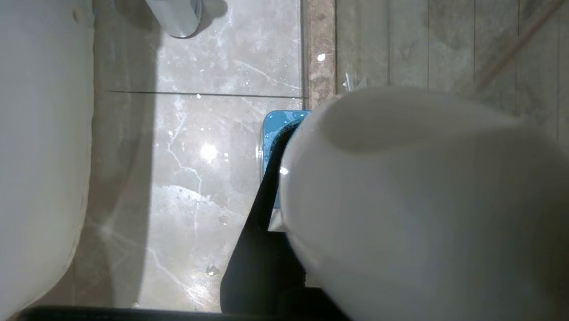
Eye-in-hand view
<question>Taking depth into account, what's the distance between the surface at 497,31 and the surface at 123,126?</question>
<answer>62.1 centimetres.</answer>
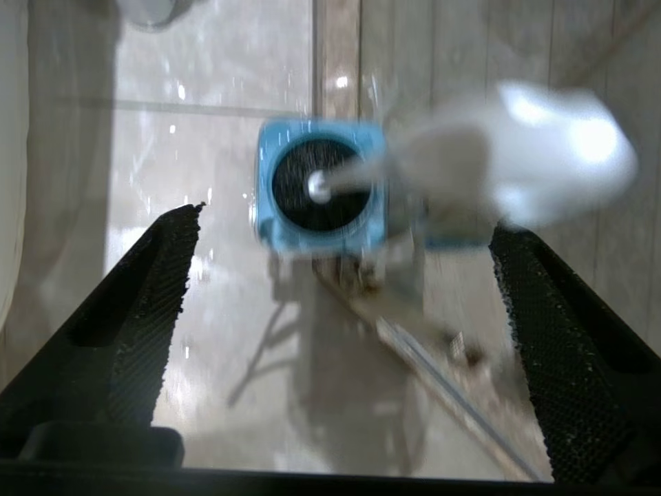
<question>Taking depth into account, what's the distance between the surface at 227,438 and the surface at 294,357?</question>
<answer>12.3 centimetres.</answer>
